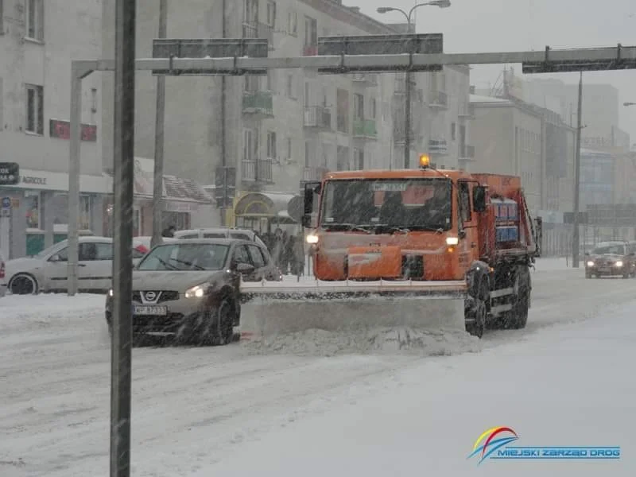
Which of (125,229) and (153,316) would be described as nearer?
(125,229)

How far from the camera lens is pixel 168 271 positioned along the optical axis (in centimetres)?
1819

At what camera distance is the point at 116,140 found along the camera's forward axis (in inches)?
188

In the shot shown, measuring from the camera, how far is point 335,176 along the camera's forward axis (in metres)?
17.9

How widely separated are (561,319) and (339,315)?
27.5 feet

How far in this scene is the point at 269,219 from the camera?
56.9 metres

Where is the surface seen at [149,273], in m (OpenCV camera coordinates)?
(-2.29, 0.48, 17.98)

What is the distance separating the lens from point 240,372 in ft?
46.3

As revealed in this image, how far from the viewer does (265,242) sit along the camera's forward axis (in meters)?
42.8

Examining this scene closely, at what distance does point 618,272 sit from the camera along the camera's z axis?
5309cm

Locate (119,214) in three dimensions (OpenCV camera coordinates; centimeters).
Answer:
(-71, -9, 471)

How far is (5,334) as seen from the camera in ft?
64.3

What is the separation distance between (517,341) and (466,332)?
1706mm

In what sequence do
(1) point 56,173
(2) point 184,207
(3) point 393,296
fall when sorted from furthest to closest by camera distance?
(2) point 184,207 → (1) point 56,173 → (3) point 393,296

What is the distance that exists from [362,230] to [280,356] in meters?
2.36

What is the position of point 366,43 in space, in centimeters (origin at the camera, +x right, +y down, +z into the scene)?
(107, -427, 2888)

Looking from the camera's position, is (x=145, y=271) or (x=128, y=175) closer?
(x=128, y=175)

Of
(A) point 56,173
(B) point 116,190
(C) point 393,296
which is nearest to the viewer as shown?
(B) point 116,190

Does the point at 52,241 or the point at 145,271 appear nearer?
the point at 145,271

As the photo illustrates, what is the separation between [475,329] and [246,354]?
3705 mm

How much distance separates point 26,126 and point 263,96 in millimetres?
20299

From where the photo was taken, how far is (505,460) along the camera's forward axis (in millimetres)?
8133

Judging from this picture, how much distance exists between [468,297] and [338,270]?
1.81m
